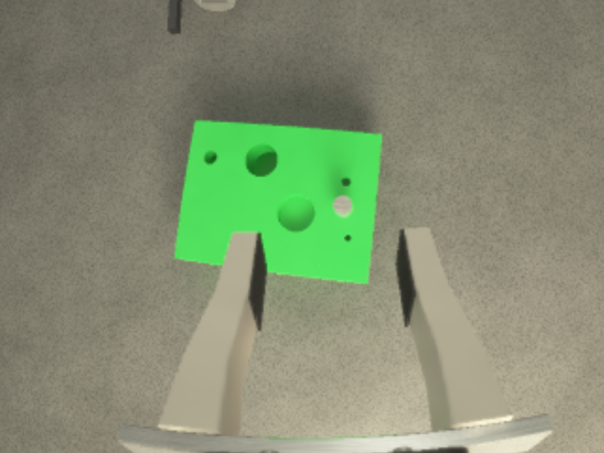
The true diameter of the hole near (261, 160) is 2 centimetres.
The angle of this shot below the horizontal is 81°.
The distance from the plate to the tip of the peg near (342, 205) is 2 centimetres.
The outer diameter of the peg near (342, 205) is 1 centimetre.
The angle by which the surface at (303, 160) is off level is 0°.
